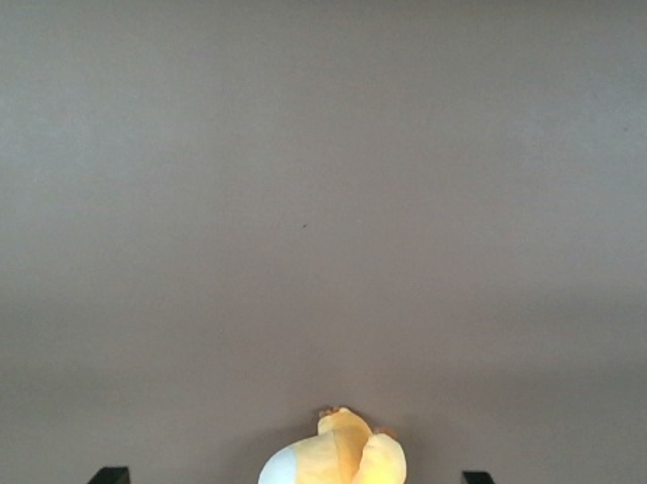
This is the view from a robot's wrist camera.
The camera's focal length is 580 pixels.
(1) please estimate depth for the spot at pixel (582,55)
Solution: Roughly 50.8 centimeters.
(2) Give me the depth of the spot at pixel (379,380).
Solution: I'd say 53.4 centimeters.
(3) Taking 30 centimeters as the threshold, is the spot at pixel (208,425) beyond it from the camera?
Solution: yes
